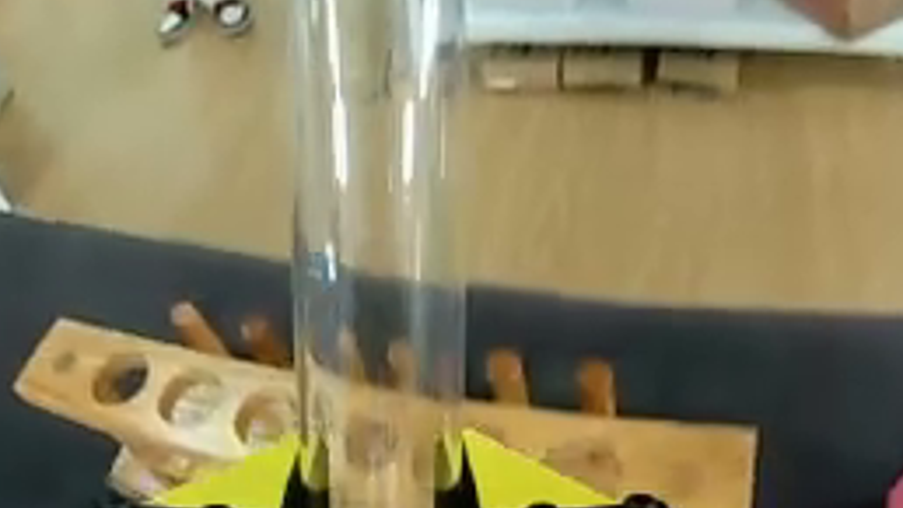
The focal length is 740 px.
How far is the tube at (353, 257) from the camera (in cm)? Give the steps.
Physical size: about 2.3 cm
Opposite edges: (295, 257), (456, 257)
Size in the image = 456 - 295 = 161 px
Distance = focal length * physical size / size in the image = 740 * 2.3 / 161 = 10.6 cm
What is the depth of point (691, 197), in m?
1.307
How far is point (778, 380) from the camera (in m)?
0.260
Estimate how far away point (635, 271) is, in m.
1.232
